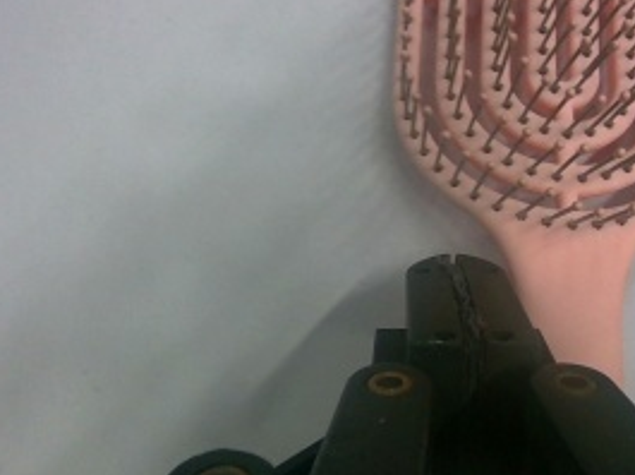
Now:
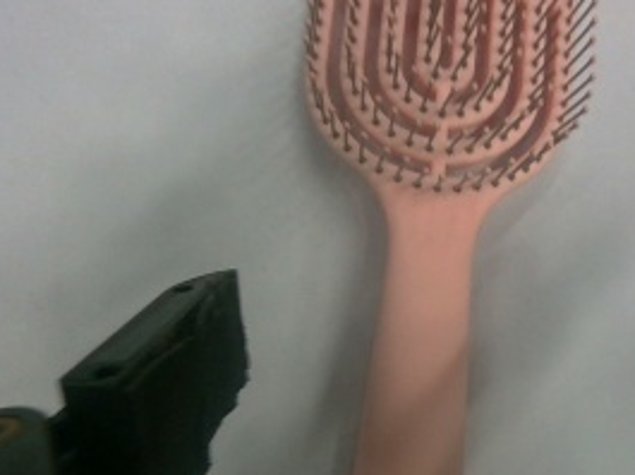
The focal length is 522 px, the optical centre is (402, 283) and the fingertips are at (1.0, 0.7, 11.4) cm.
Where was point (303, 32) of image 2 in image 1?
[386, 53]
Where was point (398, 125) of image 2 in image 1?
[515, 151]
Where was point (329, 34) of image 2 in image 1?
[420, 52]
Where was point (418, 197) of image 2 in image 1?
[549, 237]
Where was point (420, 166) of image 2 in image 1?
[547, 199]
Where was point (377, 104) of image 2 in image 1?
[486, 128]
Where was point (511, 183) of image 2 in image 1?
out of view
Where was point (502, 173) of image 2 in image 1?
out of view
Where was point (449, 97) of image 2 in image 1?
[574, 114]
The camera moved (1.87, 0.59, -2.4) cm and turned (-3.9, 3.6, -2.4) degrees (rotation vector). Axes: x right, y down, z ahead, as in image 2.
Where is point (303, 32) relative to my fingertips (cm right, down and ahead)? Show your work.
Match in image 1: (386, 53)
Lens distortion: small
With the camera's turn undone = (386, 53) rotated by (3.9, -3.6, 2.4) degrees = (363, 7)
Parallax in x = 363 - 303 = 60 px
Pixels from centre = 363 - 402 = -39 px
Depth = (focal length * move right - pixels from centre * move ahead) / parallax = (522 * 1.87 - (-39) * (-2.4)) / 60 = (976.14 - 93.6) / 60 = 882.54 / 60 = 14.7 cm
Right of the camera = (x - centre x) * depth / focal length = (303 - 402) * 14.7 / 522 = -2.8 cm
Down from the camera = (y - centre y) * depth / focal length = (32 - 283) * 14.7 / 522 = -7.1 cm
From the fingertips = (right, down, depth) - fingertips = (-2.8, -7.1, 14.7) - (1.0, 0.7, 11.4) = (-3.8, -7.8, 3.3) cm
Between the fingers? no
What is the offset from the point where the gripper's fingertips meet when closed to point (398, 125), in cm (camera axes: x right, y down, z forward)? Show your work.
Match in image 1: (515, 151)
Lens distortion: small
With the camera's turn undone = (515, 151) rotated by (3.9, -3.6, 2.4) degrees = (489, 119)
Parallax in x = 489 - 398 = 91 px
Pixels from centre = 489 - 402 = 87 px
Depth = (focal length * move right - pixels from centre * move ahead) / parallax = (522 * 1.87 - 87 * (-2.4)) / 91 = (976.14 - (-208.8)) / 91 = 1184.94 / 91 = 13.0 cm
Right of the camera = (x - centre x) * depth / focal length = (398 - 402) * 13.0 / 522 = -0.1 cm
Down from the camera = (y - centre y) * depth / focal length = (125 - 283) * 13.0 / 522 = -3.9 cm
From the fingertips = (right, down, depth) - fingertips = (-0.1, -3.9, 13.0) - (1.0, 0.7, 11.4) = (-1.1, -4.6, 1.6) cm
Between the fingers? no
